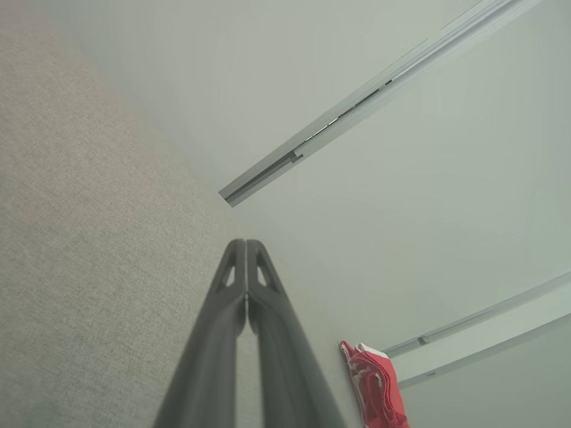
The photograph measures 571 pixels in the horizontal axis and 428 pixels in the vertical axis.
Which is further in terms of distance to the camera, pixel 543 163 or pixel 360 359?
pixel 543 163

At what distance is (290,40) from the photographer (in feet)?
1.76

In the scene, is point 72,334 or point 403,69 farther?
point 403,69

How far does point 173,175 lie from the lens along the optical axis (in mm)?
362

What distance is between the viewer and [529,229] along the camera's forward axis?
0.74m

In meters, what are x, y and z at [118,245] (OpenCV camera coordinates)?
(-0.133, 0.025, 0.219)

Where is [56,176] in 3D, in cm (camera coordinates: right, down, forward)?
(-17.4, -2.9, 20.1)

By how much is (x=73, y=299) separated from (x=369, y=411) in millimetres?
487

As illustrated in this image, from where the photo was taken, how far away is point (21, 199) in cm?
16.9

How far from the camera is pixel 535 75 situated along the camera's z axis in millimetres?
540

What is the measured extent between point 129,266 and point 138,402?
9.4 cm

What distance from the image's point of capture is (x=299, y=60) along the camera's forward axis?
55.8 cm

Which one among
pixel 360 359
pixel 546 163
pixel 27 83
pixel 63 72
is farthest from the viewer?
pixel 546 163

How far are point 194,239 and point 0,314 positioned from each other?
192 mm

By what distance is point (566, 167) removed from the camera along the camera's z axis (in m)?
0.66

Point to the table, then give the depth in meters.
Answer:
(18, 237), 0.156 meters

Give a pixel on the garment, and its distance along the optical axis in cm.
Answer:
[375,387], 49.6 cm

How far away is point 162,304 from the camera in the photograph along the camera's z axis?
22.8cm

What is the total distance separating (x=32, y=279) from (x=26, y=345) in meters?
0.04
